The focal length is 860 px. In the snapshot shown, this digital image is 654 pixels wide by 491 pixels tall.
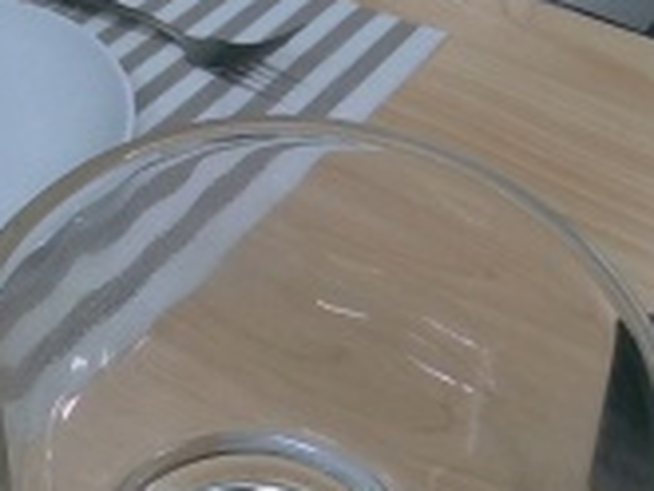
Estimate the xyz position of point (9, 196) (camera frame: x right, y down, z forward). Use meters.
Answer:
(-0.124, -0.020, 0.328)

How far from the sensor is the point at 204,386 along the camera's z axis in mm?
125

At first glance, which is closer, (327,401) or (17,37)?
(327,401)

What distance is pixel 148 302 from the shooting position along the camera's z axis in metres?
0.111

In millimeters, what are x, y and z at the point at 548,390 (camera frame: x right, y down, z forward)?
(25, 17, 100)

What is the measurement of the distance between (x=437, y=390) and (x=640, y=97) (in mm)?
318

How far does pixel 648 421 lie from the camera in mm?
87

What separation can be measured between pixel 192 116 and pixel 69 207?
28.6 cm

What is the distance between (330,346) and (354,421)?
14 mm

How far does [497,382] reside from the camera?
0.109 meters

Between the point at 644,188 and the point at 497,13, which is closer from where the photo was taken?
the point at 644,188

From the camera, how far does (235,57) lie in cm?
40.5

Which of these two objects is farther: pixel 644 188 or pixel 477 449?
pixel 644 188

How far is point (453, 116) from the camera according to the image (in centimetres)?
38.3

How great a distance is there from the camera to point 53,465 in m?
0.108

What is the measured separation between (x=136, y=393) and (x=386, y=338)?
0.117ft

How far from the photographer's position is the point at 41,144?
349 mm

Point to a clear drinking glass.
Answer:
[311, 449]
